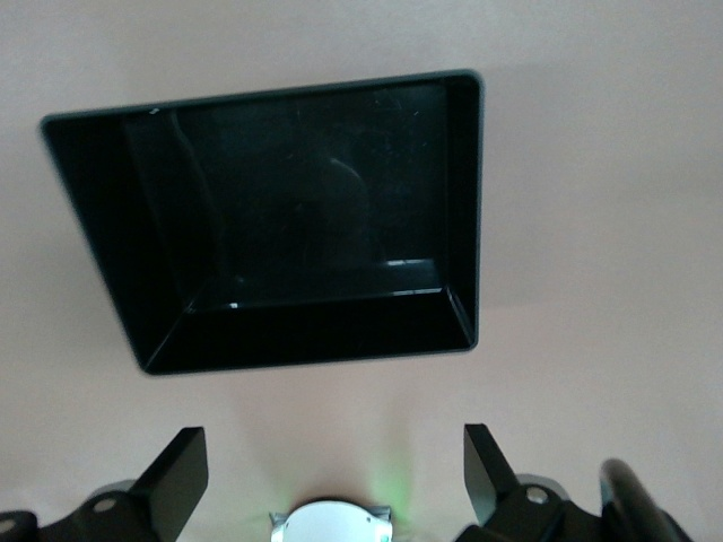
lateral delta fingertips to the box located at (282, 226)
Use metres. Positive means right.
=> -0.071
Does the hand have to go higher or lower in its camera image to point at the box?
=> up
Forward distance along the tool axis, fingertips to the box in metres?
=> 0.304
